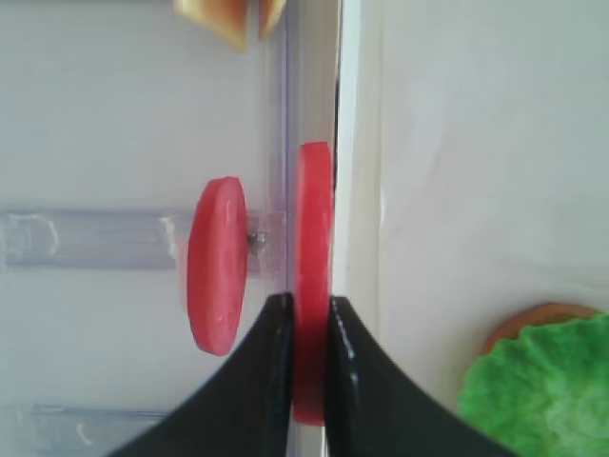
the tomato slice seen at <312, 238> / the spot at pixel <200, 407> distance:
1.7 in
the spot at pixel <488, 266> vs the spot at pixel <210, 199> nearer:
The spot at pixel <210, 199>
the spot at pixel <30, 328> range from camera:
11.2 in
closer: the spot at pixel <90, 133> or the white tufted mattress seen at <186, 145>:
Not in the image
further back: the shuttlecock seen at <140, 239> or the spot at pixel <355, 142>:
No shuttlecock in view
